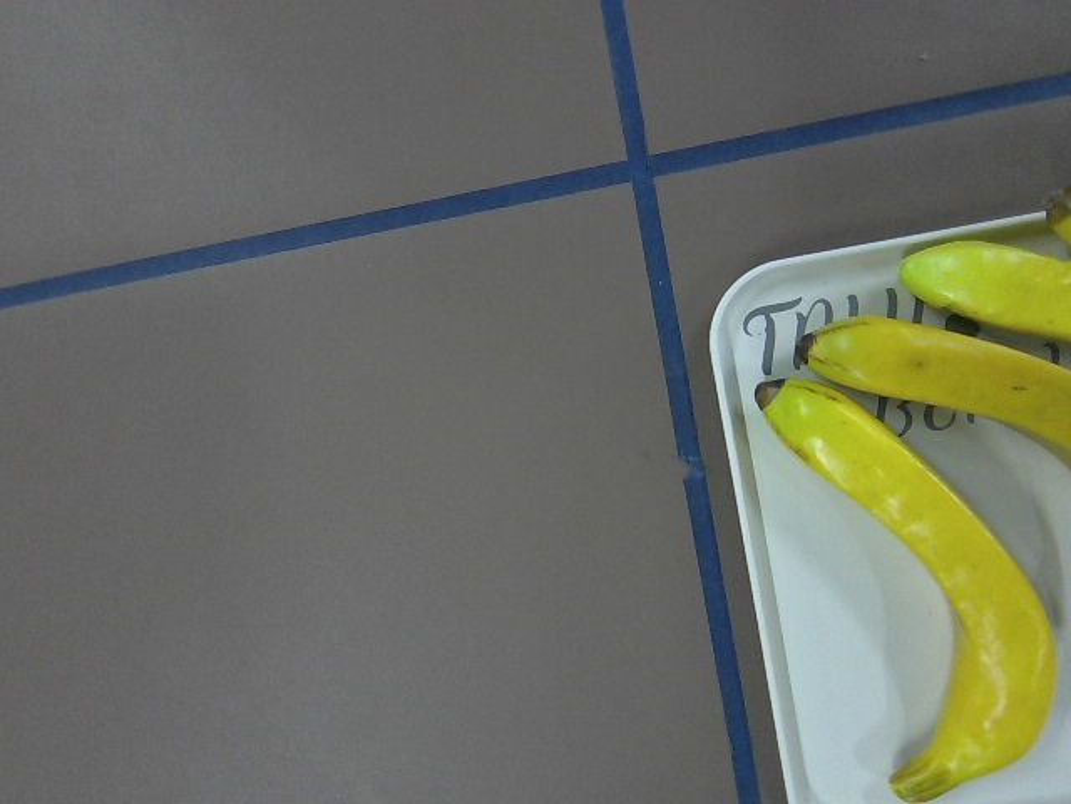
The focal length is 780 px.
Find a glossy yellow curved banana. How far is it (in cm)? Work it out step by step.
Location: (879, 355)
Opposite edges: (932, 402), (951, 332)
Span in the image = sqrt((951 - 932)^2 + (402 - 332)^2) = 73 px
Physical span ≈ 2.8 cm
Distance = focal length * physical span / span in the image = 780 * 2.8 / 73 = 29.9 cm
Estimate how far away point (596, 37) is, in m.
0.348
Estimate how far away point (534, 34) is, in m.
0.350
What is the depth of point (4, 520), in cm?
38.4
